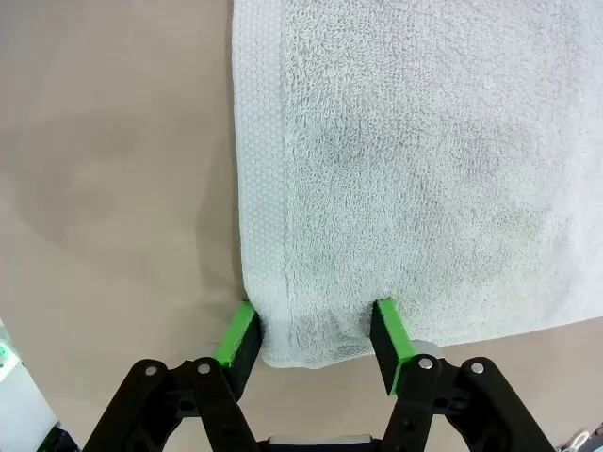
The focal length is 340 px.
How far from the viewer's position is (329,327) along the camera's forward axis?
149 millimetres

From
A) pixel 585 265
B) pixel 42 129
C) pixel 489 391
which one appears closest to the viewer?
pixel 489 391

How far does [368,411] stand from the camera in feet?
0.600

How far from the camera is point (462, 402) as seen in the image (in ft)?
0.292

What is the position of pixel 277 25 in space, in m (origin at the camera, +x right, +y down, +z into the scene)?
(-0.009, -0.071, 0.102)

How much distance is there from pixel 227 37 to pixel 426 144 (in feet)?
0.270

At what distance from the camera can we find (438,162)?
12.4 cm

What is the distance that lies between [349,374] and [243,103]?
13.9 centimetres

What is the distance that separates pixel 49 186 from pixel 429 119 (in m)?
0.161

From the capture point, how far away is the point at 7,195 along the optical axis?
0.122 m

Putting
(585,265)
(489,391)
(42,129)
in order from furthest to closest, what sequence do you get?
1. (585,265)
2. (42,129)
3. (489,391)

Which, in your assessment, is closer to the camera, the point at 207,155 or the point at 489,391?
the point at 489,391

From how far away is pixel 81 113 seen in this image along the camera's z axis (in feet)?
0.363

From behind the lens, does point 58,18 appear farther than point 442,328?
No

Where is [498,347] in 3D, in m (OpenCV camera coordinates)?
(0.113, 0.066, 0.167)

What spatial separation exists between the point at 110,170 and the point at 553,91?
0.619ft

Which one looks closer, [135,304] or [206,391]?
[206,391]

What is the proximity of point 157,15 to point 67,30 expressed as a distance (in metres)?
0.042

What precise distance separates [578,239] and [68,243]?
25.6cm

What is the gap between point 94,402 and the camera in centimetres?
18.2

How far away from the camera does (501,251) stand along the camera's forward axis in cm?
14.1

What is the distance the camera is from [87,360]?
0.164 metres

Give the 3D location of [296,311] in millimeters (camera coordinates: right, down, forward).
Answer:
(-3, 34, 145)
